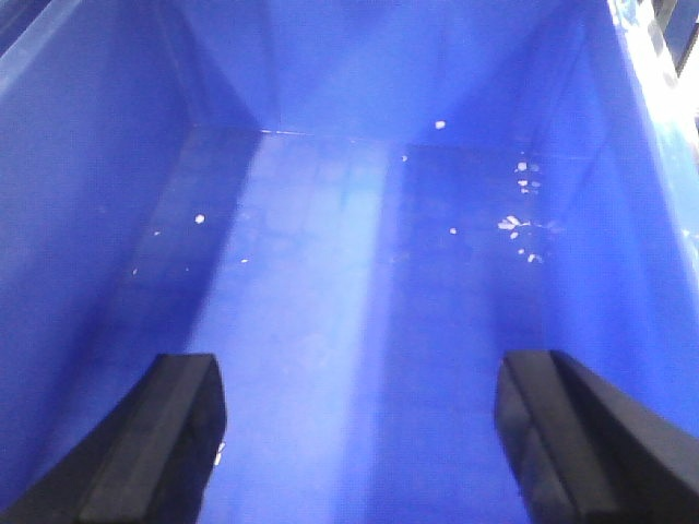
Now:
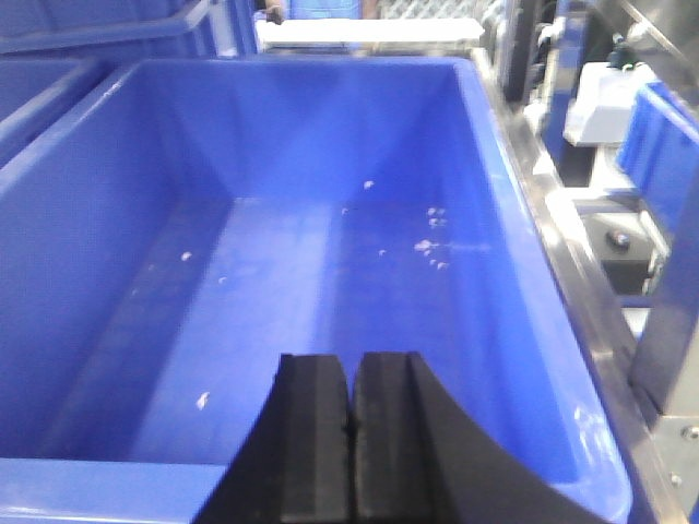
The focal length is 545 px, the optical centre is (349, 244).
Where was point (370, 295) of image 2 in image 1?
[437, 299]
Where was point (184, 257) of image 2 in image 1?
[197, 220]
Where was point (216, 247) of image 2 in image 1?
[238, 207]
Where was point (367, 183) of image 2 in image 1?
[439, 124]
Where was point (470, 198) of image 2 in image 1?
[611, 211]
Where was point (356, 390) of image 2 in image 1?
on the gripper
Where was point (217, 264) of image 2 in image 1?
[240, 235]
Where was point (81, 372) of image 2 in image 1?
[66, 395]
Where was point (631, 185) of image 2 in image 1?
out of view
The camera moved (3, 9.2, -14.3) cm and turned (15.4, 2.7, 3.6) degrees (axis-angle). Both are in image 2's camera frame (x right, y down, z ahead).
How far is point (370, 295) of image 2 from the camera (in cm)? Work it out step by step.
Match in image 1: (437, 299)
Lens distortion: small
Without the rotation = (437, 299) rotated by (-15.4, -2.7, -3.6) degrees = (424, 449)
Parallax in y = 449 - 295 = 154 px
Pixels from centre = 449 - 244 = 205 px
Depth = (focal length * move down - pixels from centre * move ahead) / parallax = (545 * 9.2 - 205 * (-14.3)) / 154 = (5014 - (-2931.5)) / 154 = 7945.5 / 154 = 51.6 cm
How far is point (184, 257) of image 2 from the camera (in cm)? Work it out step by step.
Match in image 1: (197, 220)
Lens distortion: small
Without the rotation = (197, 220) rotated by (-15.4, -2.7, -3.6) degrees = (168, 380)
Parallax in y = 380 - 257 = 123 px
Pixels from centre = 380 - 244 = 136 px
Depth = (focal length * move down - pixels from centre * move ahead) / parallax = (545 * 9.2 - 136 * (-14.3)) / 123 = (5014 - (-1944.8)) / 123 = 6958.8 / 123 = 56.6 cm
